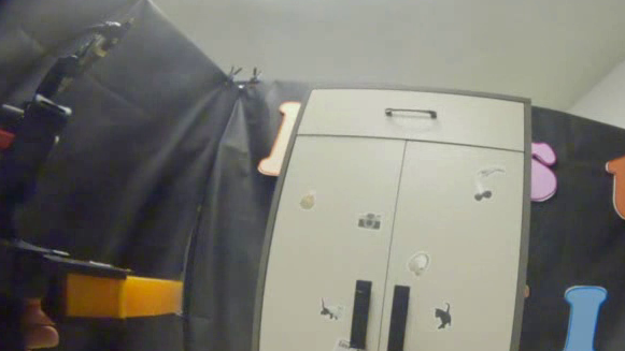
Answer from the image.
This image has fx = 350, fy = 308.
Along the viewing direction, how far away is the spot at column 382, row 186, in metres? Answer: 0.689 metres
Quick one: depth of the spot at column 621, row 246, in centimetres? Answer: 75.0 centimetres
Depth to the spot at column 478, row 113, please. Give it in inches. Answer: 28.1 inches
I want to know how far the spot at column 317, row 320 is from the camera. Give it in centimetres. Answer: 61.6 centimetres
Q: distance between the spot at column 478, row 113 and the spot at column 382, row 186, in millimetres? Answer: 297 millimetres
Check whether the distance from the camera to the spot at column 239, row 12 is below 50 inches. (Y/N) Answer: N
